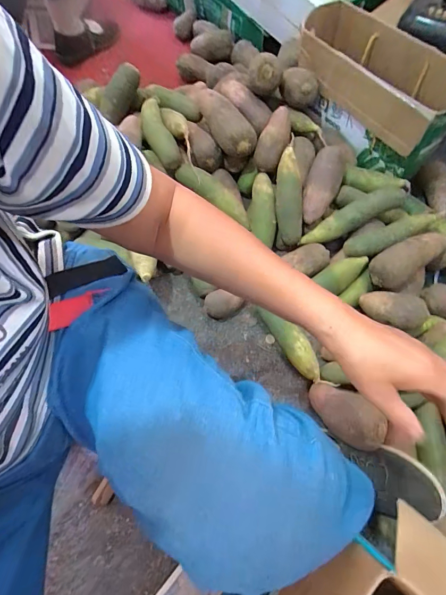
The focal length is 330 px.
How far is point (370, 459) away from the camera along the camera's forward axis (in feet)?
1.630

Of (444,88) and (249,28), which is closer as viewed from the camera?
(444,88)

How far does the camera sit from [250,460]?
18.4 cm

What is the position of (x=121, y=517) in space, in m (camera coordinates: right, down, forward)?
(-0.178, 0.394, 0.578)

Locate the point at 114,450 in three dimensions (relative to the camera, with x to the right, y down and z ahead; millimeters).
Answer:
(-74, 106, 226)

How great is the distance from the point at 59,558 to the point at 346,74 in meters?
1.084

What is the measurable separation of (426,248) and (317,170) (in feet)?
0.970

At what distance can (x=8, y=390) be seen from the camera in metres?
0.273

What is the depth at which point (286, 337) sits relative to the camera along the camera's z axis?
0.648 meters

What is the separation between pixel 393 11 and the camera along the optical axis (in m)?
0.919

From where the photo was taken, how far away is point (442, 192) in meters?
0.772

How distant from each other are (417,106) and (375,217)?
0.215m

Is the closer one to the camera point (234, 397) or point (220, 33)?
point (234, 397)

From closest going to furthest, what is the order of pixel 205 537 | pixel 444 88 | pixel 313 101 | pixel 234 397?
pixel 205 537, pixel 234 397, pixel 444 88, pixel 313 101

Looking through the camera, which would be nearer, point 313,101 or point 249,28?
point 313,101

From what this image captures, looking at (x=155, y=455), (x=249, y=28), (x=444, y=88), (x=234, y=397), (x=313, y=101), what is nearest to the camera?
(x=155, y=455)

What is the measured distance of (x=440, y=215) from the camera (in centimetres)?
70.9

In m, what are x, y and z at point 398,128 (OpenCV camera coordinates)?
(0.370, -0.350, 0.687)

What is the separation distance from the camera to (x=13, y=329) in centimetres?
24.8

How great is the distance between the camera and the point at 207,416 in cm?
20.9

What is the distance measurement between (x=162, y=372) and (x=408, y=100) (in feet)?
2.319

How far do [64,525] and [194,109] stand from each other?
932mm

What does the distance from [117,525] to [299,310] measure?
1.806 feet
